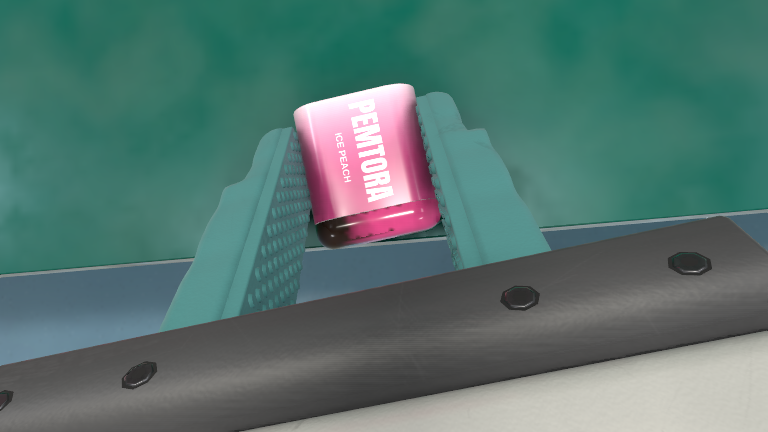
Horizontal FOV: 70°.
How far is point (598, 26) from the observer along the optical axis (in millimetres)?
189

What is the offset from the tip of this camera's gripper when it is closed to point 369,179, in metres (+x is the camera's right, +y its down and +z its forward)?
(0.003, 0.012, -0.011)

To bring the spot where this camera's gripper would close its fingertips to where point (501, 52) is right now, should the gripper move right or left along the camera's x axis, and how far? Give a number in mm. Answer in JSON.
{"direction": "right", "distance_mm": 48}

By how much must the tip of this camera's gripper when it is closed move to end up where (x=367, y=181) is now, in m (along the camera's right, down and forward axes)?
(0.002, 0.013, -0.011)

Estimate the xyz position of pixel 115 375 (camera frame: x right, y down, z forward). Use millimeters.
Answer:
(-36, 21, 74)

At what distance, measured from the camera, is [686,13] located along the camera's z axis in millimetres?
186

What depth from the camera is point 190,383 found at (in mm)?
69

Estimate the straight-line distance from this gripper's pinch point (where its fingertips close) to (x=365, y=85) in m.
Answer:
0.03

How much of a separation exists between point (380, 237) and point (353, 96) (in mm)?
45

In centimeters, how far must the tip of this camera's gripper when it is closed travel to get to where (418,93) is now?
2.9

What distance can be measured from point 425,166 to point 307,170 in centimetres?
3.8

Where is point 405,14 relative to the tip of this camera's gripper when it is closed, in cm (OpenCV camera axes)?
(1.5, -4.8, 1.3)

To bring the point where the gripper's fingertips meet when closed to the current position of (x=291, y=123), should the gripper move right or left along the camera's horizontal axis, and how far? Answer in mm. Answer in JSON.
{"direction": "left", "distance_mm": 26}

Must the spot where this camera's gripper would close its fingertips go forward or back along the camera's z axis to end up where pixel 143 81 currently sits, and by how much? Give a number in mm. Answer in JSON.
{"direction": "forward", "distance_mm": 21}

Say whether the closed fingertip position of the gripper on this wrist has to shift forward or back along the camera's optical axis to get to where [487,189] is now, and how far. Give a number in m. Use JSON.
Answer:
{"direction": "back", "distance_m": 0.069}

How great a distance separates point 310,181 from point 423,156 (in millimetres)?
37

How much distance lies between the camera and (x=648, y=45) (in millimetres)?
187

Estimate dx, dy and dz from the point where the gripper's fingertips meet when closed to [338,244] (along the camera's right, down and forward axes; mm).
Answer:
(-7, 33, -9)

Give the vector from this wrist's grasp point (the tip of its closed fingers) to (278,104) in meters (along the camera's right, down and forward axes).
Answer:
(-0.031, -0.016, 0.015)

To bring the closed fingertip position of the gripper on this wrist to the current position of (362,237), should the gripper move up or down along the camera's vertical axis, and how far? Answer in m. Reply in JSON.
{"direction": "down", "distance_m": 0.030}
